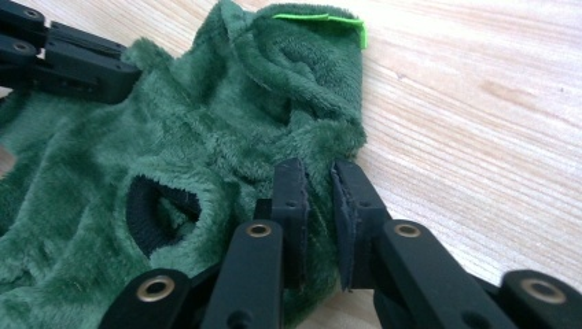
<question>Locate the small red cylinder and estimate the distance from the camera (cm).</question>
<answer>No small red cylinder in view, so I can't say.</answer>
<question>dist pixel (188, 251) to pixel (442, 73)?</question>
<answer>13.3 centimeters.</answer>
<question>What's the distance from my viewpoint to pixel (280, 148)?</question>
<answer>10.4 centimeters.</answer>
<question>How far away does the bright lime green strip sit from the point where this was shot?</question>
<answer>12.7 centimeters.</answer>
